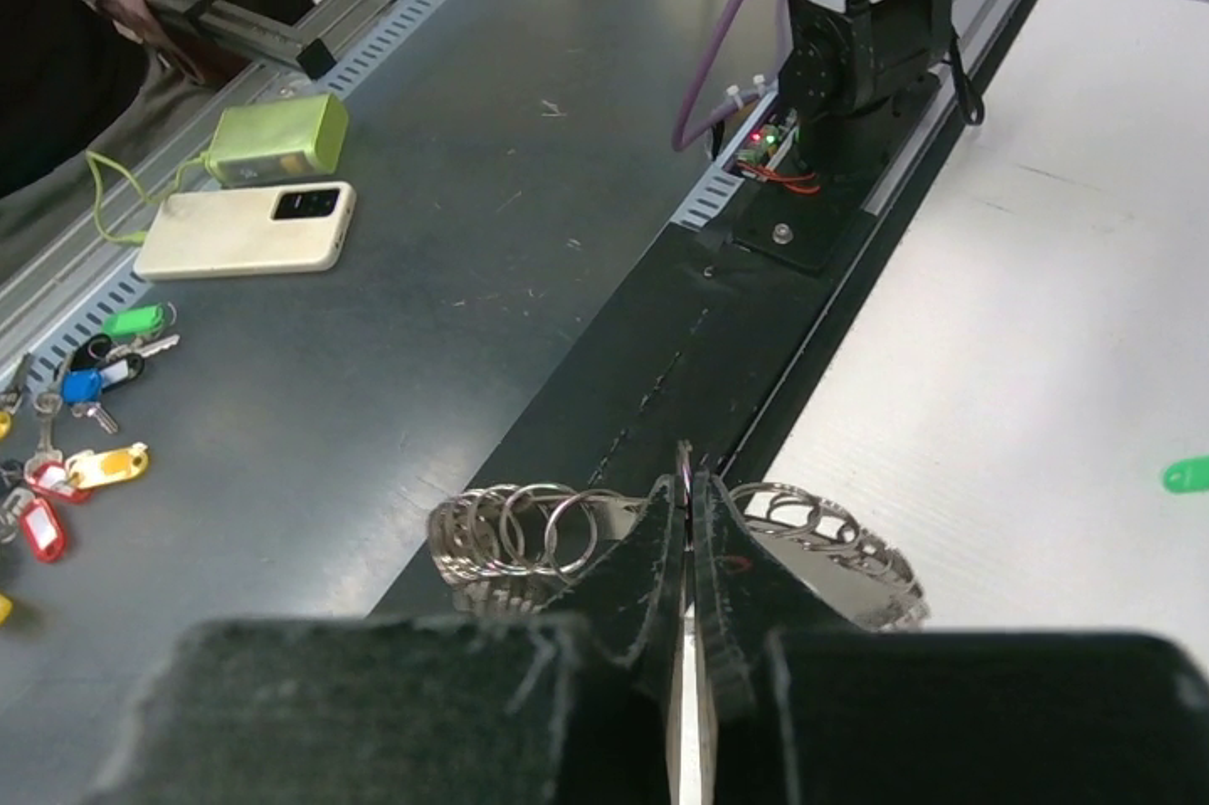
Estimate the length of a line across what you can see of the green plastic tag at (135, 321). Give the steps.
Actual span ~ 5.0 cm
Edges: (102, 328), (165, 315)
Apparent span = sqrt((165 - 102)**2 + (328 - 315)**2) = 64 px
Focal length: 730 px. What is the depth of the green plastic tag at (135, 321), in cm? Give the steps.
Depth = focal length * actual span / apparent span = 730 * 5.0 / 64 = 57.0 cm
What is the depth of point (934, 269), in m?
0.470
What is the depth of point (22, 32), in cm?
71.8
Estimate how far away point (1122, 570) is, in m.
0.375
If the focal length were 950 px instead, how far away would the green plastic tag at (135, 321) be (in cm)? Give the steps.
Depth = focal length * actual span / apparent span = 950 * 5.0 / 64 = 74.2 cm
